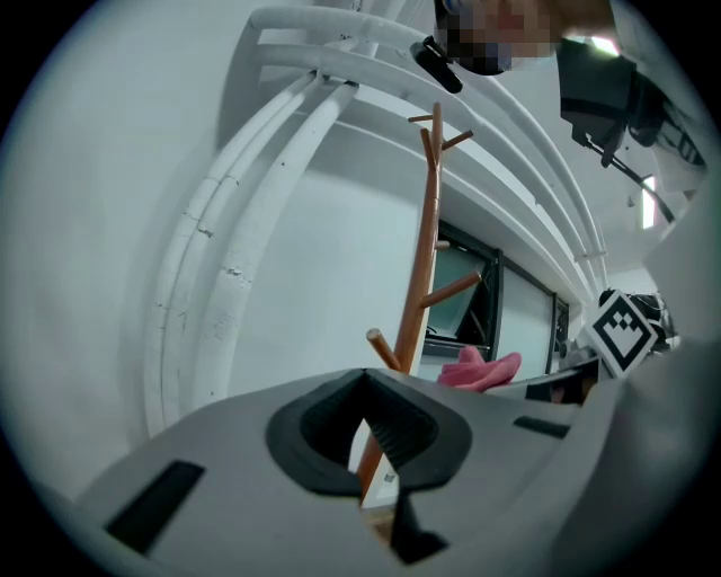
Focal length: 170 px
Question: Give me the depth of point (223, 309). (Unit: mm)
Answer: The estimated depth of point (223, 309) from the camera is 297 millimeters.

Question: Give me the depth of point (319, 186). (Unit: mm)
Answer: The estimated depth of point (319, 186) from the camera is 611 millimeters.

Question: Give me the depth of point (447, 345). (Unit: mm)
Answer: The estimated depth of point (447, 345) from the camera is 967 millimeters.

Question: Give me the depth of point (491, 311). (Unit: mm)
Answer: The estimated depth of point (491, 311) from the camera is 1113 millimeters.

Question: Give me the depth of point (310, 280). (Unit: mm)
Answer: The estimated depth of point (310, 280) from the camera is 566 millimeters.

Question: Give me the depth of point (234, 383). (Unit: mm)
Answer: The estimated depth of point (234, 383) from the camera is 458 millimeters.

